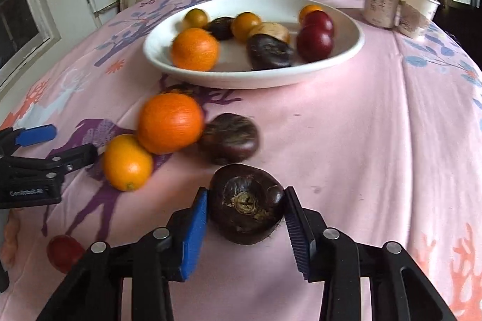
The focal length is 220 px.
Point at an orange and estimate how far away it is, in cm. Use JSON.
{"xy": [170, 121], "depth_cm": 12.1}
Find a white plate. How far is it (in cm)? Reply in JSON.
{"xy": [264, 7], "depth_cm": 30.7}
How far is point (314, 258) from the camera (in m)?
0.069
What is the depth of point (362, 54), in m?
0.225
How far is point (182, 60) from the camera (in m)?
0.170
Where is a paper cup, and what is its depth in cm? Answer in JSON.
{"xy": [411, 26], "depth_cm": 24.7}
